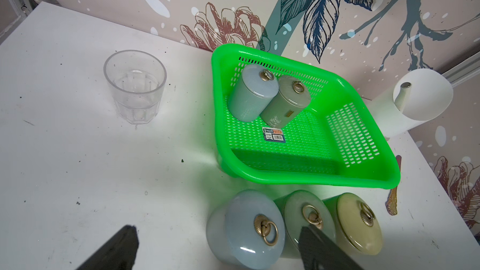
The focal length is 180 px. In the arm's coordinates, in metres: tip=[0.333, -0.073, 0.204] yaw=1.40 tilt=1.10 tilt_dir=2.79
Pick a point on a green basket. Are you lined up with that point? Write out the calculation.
Green basket: pixel (334, 150)
Where the gripper would land, going straight down: (172, 249)
Offset right in the image ≈ 0.350 m
Offset up in the image ≈ 0.192 m
Image right, in the arm's axes = (cos(yaw), sin(yaw)) = (cos(1.40), sin(1.40)) = (0.170, 0.985)
Image up, in the arm's axes = (-sin(yaw), cos(yaw)) = (-0.985, 0.170)
Move = offset right × image right + offset up × image up = 0.350 × (0.170, 0.985) + 0.192 × (-0.985, 0.170) = (-0.130, 0.377) m
Goal = tip + move = (0.333, -0.073) + (-0.130, 0.377) = (0.203, 0.304) m
Length of the move = √((-0.130)² + 0.377²) = 0.399 m
Lined up (within 0.02 m)? 0.399 ≥ 0.02, so no
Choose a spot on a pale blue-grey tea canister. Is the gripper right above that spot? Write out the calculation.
Pale blue-grey tea canister: pixel (255, 90)
Where the gripper would land, going straight down: (172, 249)
Offset right in the image ≈ 0.100 m
Offset up in the image ≈ 0.220 m
Image right, in the arm's axes = (cos(yaw), sin(yaw)) = (cos(1.40), sin(1.40)) = (0.170, 0.985)
Image up, in the arm's axes = (-sin(yaw), cos(yaw)) = (-0.985, 0.170)
Move = offset right × image right + offset up × image up = 0.100 × (0.170, 0.985) + 0.220 × (-0.985, 0.170) = (-0.200, 0.136) m
Goal = tip + move = (0.333, -0.073) + (-0.200, 0.136) = (0.133, 0.063) m
Length of the move = √((-0.200)² + 0.136²) = 0.242 m
Lined up (within 0.02 m)? 0.242 ≥ 0.02, so no
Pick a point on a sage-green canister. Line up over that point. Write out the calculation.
Sage-green canister: pixel (291, 100)
Where the gripper would land, going straight down: (172, 249)
Offset right in the image ≈ 0.173 m
Offset up in the image ≈ 0.220 m
Image right, in the arm's axes = (cos(yaw), sin(yaw)) = (cos(1.40), sin(1.40)) = (0.170, 0.985)
Image up, in the arm's axes = (-sin(yaw), cos(yaw)) = (-0.985, 0.170)
Move = offset right × image right + offset up × image up = 0.173 × (0.170, 0.985) + 0.220 × (-0.985, 0.170) = (-0.187, 0.208) m
Goal = tip + move = (0.333, -0.073) + (-0.187, 0.208) = (0.146, 0.135) m
Length of the move = √((-0.187)² + 0.208²) = 0.280 m
Lined up already (within 0.02 m)? 0.280 ≥ 0.02, so no
